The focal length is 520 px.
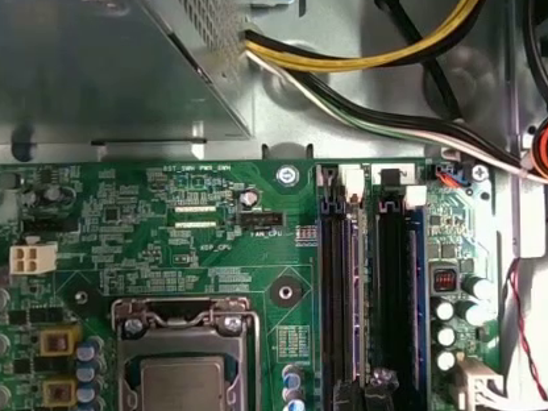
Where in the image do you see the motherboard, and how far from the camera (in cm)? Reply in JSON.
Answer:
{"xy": [171, 232], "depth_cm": 19.9}

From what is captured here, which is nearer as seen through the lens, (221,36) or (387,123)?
(221,36)

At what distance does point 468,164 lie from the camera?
19.0 cm

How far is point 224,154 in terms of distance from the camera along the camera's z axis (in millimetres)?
204

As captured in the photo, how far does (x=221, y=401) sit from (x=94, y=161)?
10.0 centimetres

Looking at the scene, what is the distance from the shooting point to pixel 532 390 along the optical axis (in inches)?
7.90

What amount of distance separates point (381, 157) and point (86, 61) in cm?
13.1

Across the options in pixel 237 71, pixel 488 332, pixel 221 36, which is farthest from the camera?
pixel 488 332

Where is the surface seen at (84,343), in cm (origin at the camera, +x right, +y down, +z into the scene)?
(-6.7, 4.9, 19.5)

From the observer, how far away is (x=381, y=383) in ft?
0.59

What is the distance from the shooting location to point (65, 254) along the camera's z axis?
7.94 inches

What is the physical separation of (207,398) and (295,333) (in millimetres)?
39

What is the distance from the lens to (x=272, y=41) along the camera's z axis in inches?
7.19

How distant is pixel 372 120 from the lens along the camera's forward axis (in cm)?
18.9

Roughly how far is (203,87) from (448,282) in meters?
0.12

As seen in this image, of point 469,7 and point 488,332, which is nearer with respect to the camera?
point 469,7

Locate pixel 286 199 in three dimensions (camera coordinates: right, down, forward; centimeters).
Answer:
(0.5, -0.2, 19.7)

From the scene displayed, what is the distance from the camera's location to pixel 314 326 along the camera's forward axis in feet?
0.64
